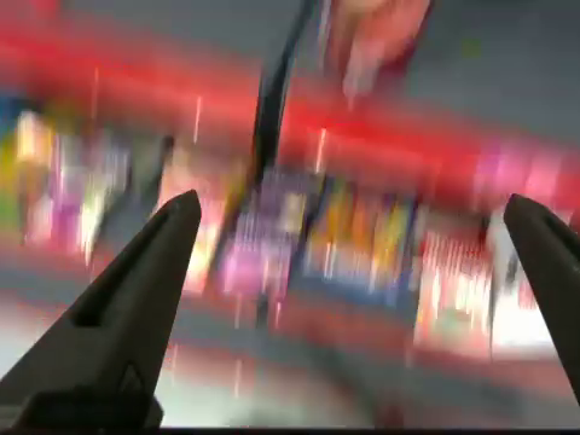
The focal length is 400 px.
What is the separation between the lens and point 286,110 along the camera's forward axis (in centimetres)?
25.4

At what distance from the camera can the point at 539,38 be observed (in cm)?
27.6

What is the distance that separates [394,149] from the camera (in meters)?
0.251

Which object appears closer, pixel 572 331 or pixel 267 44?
pixel 572 331

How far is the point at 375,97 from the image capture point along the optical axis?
0.237m

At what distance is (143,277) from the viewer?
0.093 m

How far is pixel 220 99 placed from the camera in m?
0.262

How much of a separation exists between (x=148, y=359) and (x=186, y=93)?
0.212 meters

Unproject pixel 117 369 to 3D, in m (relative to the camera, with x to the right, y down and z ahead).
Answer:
(-0.032, 0.029, 0.077)

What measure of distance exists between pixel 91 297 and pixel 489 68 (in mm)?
268

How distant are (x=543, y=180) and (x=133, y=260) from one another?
0.813ft

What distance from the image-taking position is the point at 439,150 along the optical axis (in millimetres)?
244

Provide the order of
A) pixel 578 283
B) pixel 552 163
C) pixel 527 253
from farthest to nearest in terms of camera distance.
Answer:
pixel 552 163 → pixel 527 253 → pixel 578 283

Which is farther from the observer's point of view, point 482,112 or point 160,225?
point 482,112

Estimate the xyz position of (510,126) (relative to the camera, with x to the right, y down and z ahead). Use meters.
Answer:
(0.138, -0.057, 0.234)

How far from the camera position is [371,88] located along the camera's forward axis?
237mm

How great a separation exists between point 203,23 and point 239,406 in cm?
87.7

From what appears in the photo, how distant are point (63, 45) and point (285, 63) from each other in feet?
0.482

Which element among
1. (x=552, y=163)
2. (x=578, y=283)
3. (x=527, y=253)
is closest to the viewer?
(x=578, y=283)

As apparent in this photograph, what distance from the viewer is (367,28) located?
217 mm

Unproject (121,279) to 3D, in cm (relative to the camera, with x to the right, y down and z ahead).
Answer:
(-3.8, 1.4, 9.2)
